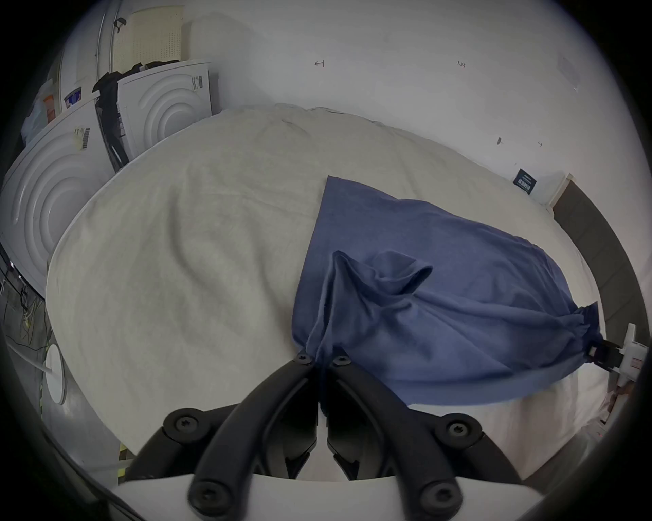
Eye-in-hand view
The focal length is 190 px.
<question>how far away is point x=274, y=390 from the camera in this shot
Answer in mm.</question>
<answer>61</answer>
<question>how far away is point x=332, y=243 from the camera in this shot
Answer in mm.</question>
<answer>218</answer>
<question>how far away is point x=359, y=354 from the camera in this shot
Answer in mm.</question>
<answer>144</answer>
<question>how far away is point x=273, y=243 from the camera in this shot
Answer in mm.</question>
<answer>211</answer>
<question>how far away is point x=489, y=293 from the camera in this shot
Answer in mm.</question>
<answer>199</answer>
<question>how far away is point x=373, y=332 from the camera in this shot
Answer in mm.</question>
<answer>156</answer>
